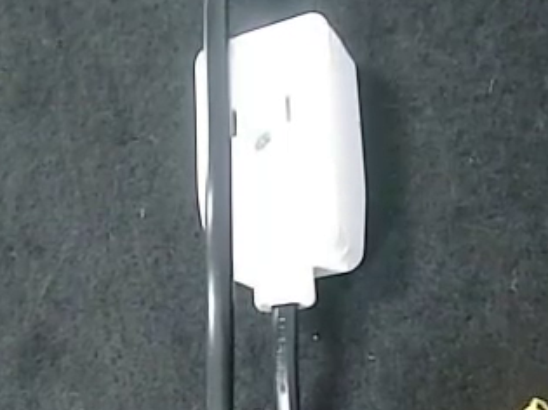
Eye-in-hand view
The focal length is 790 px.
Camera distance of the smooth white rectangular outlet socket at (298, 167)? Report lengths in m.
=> 0.150 m
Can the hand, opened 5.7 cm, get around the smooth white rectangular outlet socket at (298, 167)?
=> yes
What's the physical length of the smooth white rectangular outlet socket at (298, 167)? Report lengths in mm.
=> 56 mm
